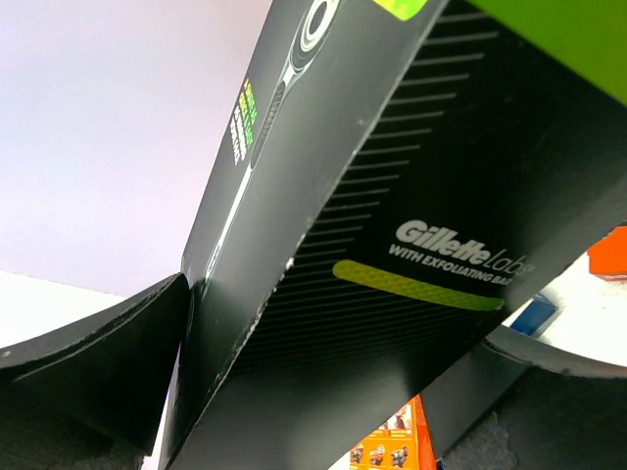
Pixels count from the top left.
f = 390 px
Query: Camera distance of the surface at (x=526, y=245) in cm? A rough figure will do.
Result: 6 cm
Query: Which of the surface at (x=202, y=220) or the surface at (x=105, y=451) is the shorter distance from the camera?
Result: the surface at (x=105, y=451)
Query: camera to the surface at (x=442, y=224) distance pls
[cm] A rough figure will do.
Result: 6 cm
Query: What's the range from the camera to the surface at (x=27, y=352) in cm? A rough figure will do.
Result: 8 cm
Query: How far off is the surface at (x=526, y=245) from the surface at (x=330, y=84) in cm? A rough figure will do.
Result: 4 cm
